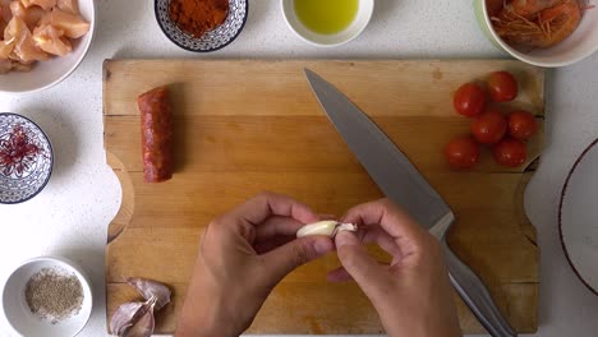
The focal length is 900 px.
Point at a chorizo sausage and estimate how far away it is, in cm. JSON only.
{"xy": [156, 134], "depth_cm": 79.2}
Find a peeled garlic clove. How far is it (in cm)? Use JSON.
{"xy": [325, 229], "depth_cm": 71.5}
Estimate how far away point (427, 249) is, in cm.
69.4
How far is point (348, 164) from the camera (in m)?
0.816
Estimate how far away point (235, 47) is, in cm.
82.1
